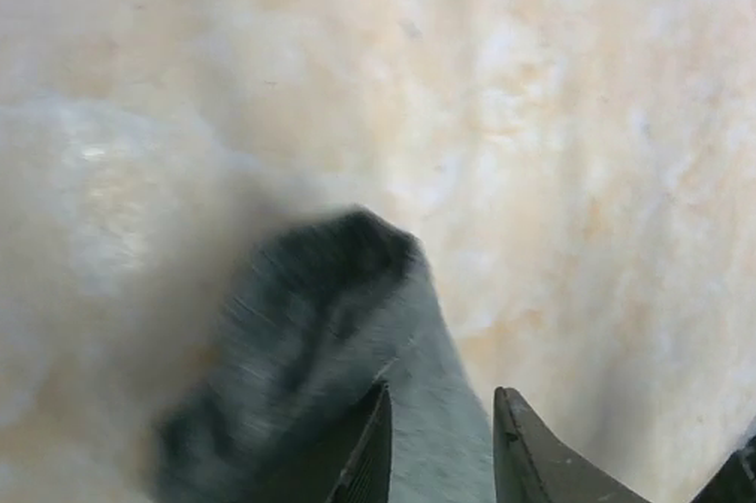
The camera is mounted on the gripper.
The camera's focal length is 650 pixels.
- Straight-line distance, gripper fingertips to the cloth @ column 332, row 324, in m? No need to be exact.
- 0.03 metres.
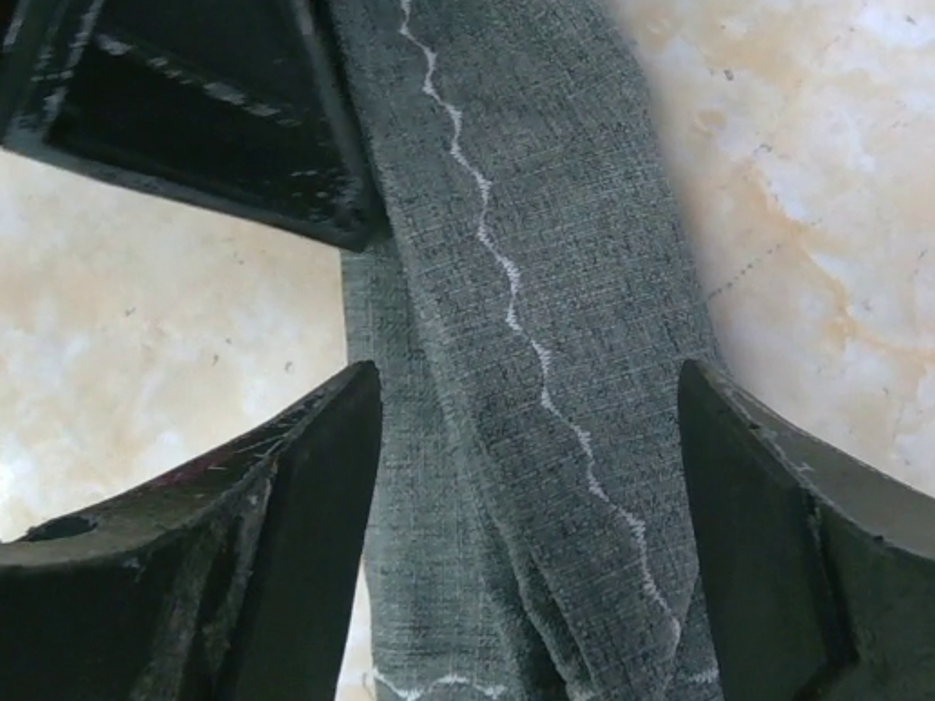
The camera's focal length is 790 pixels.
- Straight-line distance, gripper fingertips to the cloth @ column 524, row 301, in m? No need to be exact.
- 0.04 metres.
